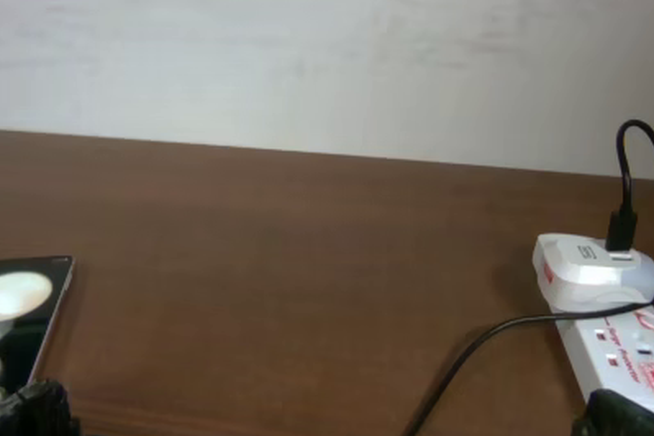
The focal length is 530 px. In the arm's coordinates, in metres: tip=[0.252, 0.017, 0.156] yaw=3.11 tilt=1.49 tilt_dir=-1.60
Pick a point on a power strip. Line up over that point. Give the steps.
Power strip: at (626, 358)
Where the gripper would land: below the picture
Offset right in the picture ≈ 0.179 m
Offset up in the picture ≈ 0.169 m
Picture right, in the arm's axes = (cos(yaw), sin(yaw)) = (cos(3.11), sin(3.11)) = (-1.000, 0.032)
Picture up, in the arm's axes = (-sin(yaw), cos(yaw)) = (-0.032, -1.000)
Move = offset right × picture right + offset up × picture up = 0.179 × (-1.000, 0.032) + 0.169 × (-0.032, -1.000) = (-0.184, -0.163) m
New position = tip + move = (0.252, 0.017) + (-0.184, -0.163) = (0.068, -0.146) m
Length of the move = √((-0.184)² + (-0.163)²) = 0.246 m
Lined up before the move (within 0.02 m)? 0.246 ≥ 0.02, so no
